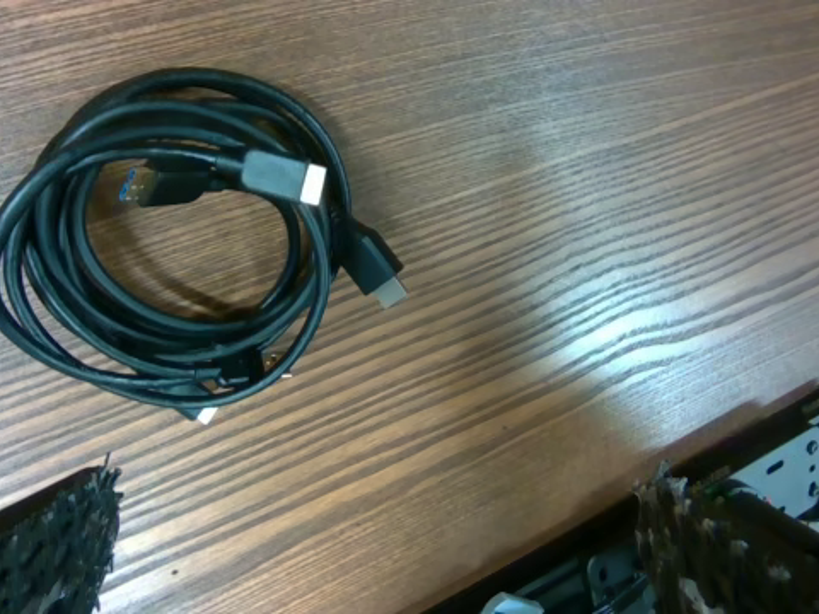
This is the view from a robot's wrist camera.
### Could you estimate how far the small connector at [372, 265] is from the camera?
~229 mm

### i wonder if the small connector at [372, 265] is wider than 10 mm
Answer yes or no.
yes

